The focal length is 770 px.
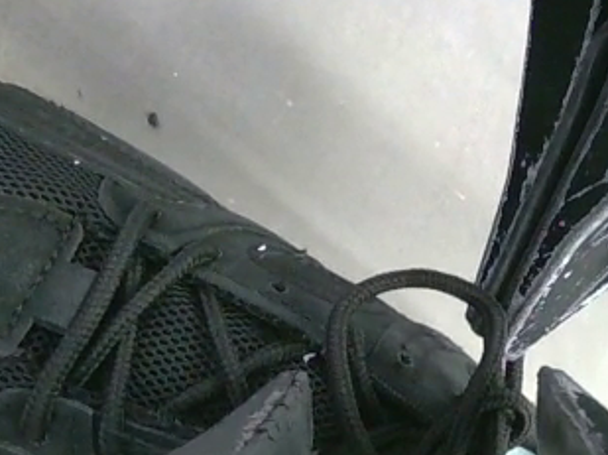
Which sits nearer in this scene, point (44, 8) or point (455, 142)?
point (44, 8)

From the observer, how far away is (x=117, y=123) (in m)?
0.24

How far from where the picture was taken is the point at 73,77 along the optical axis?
238 mm

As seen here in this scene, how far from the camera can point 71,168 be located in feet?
0.54

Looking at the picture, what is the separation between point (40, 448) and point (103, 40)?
140 millimetres

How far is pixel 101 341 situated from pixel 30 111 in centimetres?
5.7

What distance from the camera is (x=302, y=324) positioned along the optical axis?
157 mm

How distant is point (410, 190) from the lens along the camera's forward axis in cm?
30.9

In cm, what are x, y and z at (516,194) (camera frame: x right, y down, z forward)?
(4.2, -0.7, 15.0)

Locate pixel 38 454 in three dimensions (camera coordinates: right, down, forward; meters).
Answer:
(-0.048, 0.041, 0.144)

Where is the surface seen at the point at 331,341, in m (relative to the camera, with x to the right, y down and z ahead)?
(0.006, 0.023, 0.155)

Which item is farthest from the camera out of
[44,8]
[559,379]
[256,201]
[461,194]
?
[461,194]

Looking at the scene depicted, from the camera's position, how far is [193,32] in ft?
0.87

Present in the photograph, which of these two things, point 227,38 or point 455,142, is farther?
point 455,142

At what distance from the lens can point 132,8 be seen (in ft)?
0.83

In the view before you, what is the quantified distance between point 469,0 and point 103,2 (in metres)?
0.17

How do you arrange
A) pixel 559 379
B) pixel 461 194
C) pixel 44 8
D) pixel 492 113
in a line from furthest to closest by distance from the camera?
pixel 492 113 → pixel 461 194 → pixel 44 8 → pixel 559 379

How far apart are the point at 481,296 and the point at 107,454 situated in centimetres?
8.0

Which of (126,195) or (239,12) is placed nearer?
(126,195)

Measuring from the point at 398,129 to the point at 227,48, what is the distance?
0.08m

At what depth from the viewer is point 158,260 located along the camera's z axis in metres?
0.16

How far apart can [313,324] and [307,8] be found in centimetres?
16.9

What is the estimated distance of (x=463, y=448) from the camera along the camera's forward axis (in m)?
0.14
